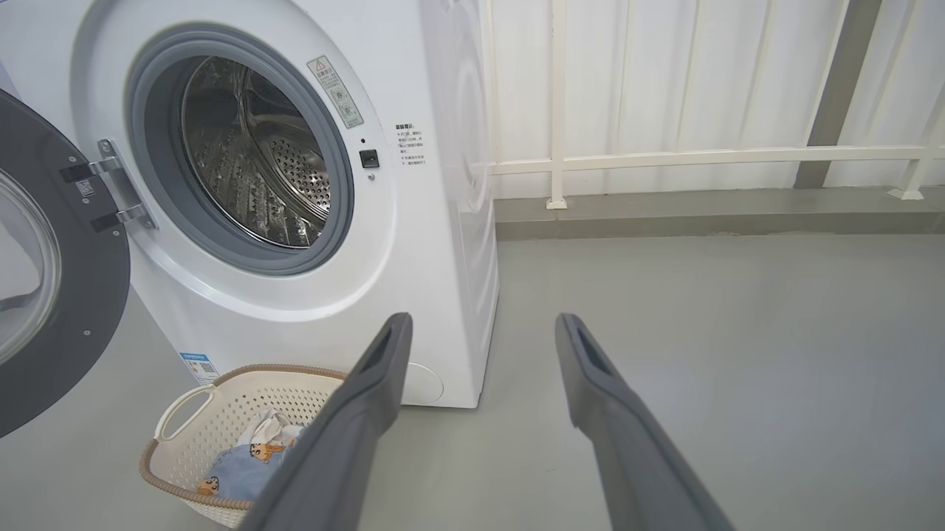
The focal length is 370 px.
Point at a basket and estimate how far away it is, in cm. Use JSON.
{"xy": [290, 388], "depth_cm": 62.5}
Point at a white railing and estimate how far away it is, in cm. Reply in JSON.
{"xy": [569, 163], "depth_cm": 119.0}
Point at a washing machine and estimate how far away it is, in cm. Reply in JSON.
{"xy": [244, 150], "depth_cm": 74.5}
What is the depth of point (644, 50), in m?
1.042
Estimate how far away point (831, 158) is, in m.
1.058
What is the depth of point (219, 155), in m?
0.666
